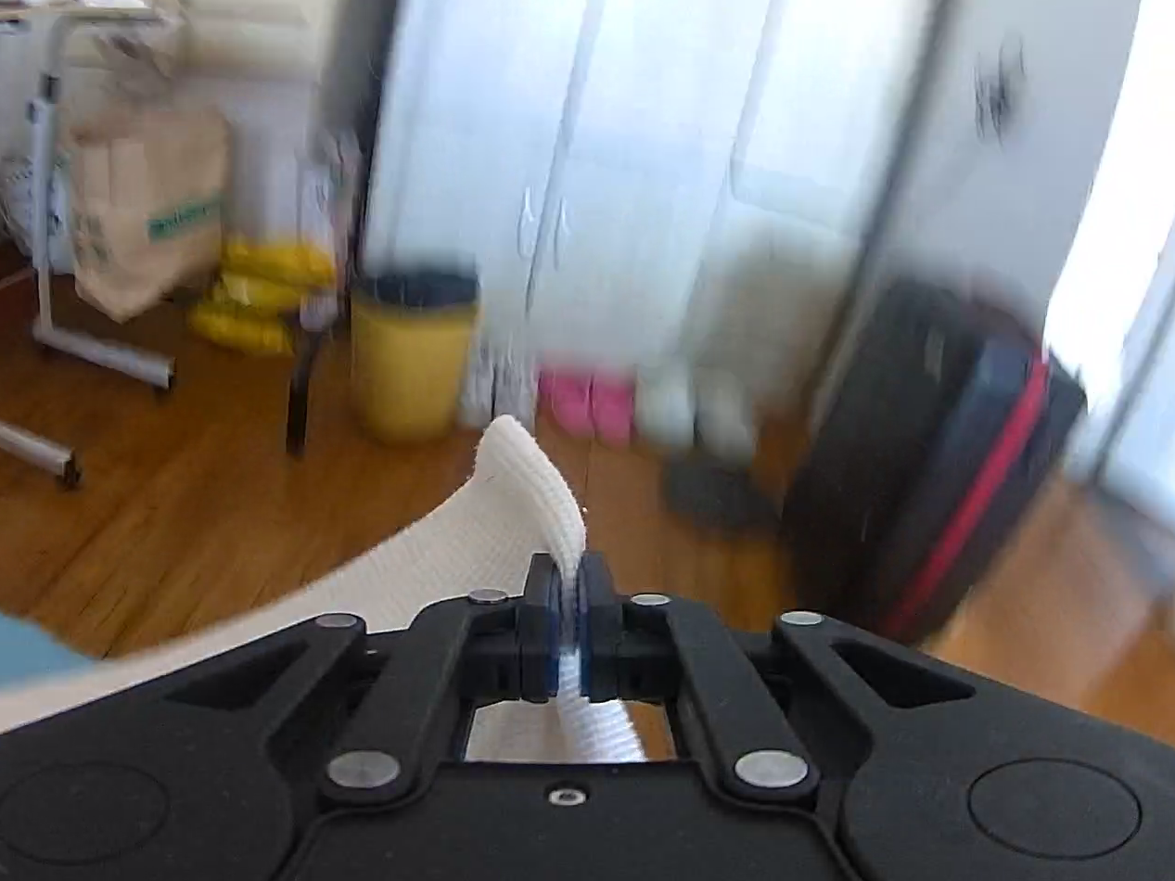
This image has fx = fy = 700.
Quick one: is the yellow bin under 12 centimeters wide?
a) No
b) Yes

a

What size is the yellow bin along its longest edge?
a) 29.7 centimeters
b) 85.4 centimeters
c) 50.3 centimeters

a

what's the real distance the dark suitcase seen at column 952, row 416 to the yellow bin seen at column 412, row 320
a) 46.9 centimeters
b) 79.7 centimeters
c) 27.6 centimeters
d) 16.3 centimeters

b

